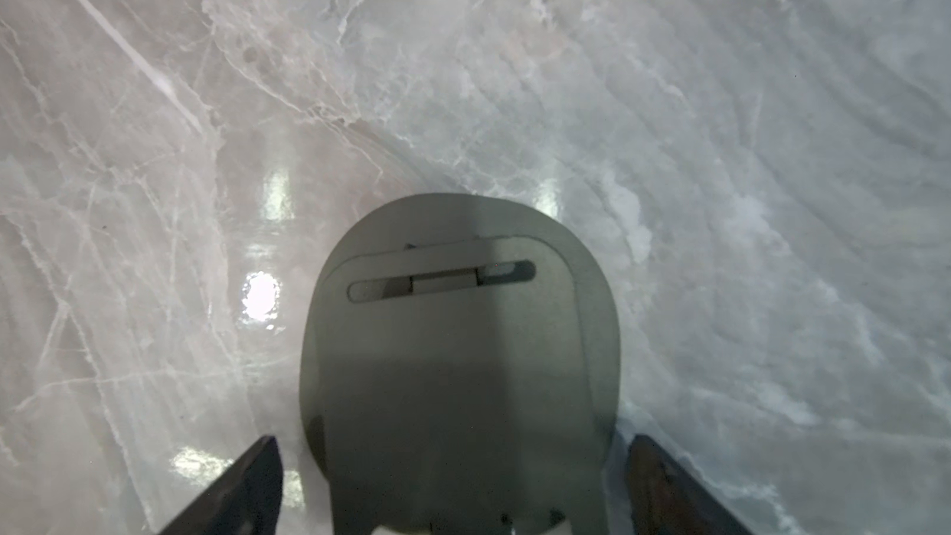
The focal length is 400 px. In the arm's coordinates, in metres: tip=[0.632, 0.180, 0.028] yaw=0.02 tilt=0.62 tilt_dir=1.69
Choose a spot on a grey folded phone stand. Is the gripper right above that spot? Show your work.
Grey folded phone stand: at (453, 344)
Where the gripper would land: (457, 457)
Gap right in the picture ~ 0.000 m
Gap up in the picture ~ 0.026 m
Picture right, in the arm's axes = (cos(yaw), sin(yaw)) = (cos(0.02), sin(0.02)) = (1.000, 0.020)
Picture up, in the arm's axes = (-sin(yaw), cos(yaw)) = (-0.020, 1.000)
Move = gap right * picture right + gap up * picture up = 0.000 * (1.000, 0.020) + 0.026 * (-0.020, 1.000) = (-0.001, 0.026) m
Target = tip + move = (0.632, 0.180) + (-0.001, 0.026) = (0.631, 0.206) m
Length of the move = sqrt((-0.001)**2 + 0.026**2) = 0.026 m
Lined up (within 0.02 m)? 0.026 >= 0.02, so no
